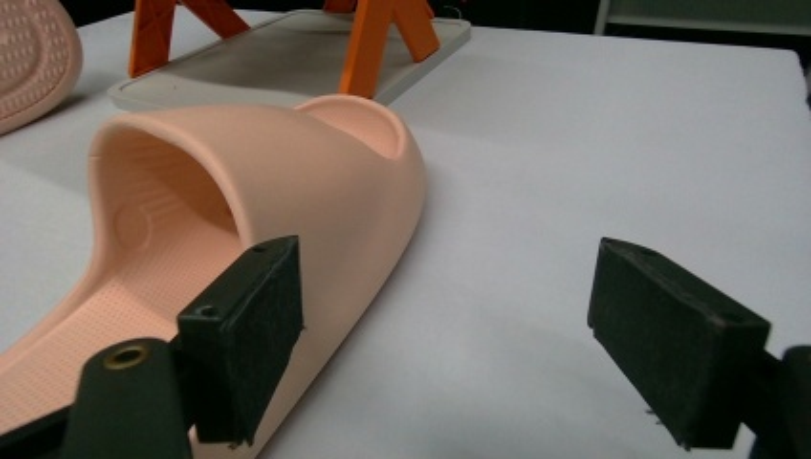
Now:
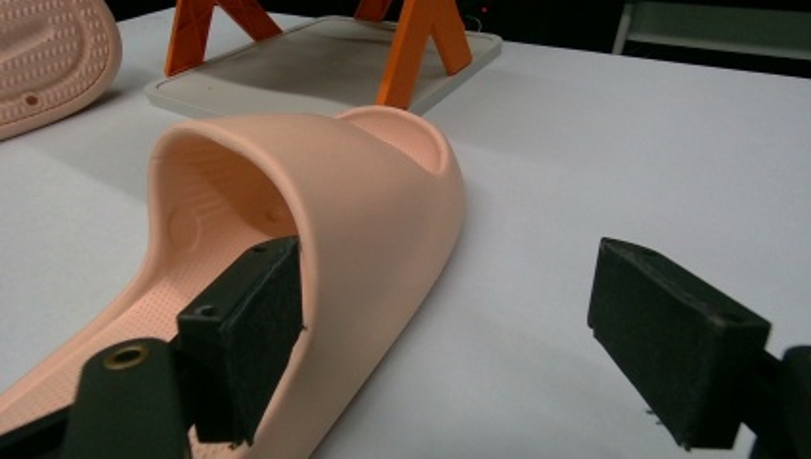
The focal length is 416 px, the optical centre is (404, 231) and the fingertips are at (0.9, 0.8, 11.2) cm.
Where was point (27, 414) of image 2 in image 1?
out of view
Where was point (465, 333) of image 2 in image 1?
[429, 317]
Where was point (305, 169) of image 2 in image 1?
[245, 159]
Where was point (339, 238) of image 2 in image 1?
[281, 226]
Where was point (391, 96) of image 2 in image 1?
[353, 85]
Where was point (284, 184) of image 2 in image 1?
[219, 174]
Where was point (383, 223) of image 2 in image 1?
[332, 210]
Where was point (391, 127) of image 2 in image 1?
[348, 114]
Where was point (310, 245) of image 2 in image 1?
[247, 235]
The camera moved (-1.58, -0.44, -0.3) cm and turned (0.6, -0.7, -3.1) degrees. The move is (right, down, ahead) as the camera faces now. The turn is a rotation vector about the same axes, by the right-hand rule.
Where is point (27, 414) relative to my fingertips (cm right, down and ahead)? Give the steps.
Match in image 1: out of view, so can't triangulate
Depth by eye ≈ 12.7 cm
Right of the camera = (x − centre x) × depth / focal length = (27 − 404) × 12.7 / 416 = -11.5 cm
Down from the camera = (y − centre y) × depth / focal length = (414 − 231) × 12.7 / 416 = 5.6 cm
Offset = (right, down, depth) − fingertips = (-11.5, 5.6, 12.7) − (0.9, 0.8, 11.2) = (-12.4, 4.8, 1.5) cm
Between the fingers? no
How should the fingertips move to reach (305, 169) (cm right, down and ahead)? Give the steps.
Match in image 1: (245, 159)
Lens distortion: small
Without the rotation = (245, 159) rotated by (-0.6, 0.7, 3.1) degrees = (255, 155)
Shift in x = 255 − 305 = -50 px
Pixels from centre = 255 − 404 = -149 px
Depth = (focal length × move right − pixels from centre × move ahead) / shift = (416 × (-1.58) − (-149) × (-0.3)) / (-50) = (-657.28 − 44.7) / (-50) = -701.98 / (-50) = 14.0 cm
Right of the camera = (x − centre x) × depth / focal length = (305 − 404) × 14.0 / 416 = -3.3 cm
Down from the camera = (y − centre y) × depth / focal length = (169 − 231) × 14.0 / 416 = -2.1 cm
Offset = (right, down, depth) − fingertips = (-3.3, -2.1, 14.0) − (0.9, 0.8, 11.2) = (-4.2, -2.9, 2.8) cm
Between the fingers? no
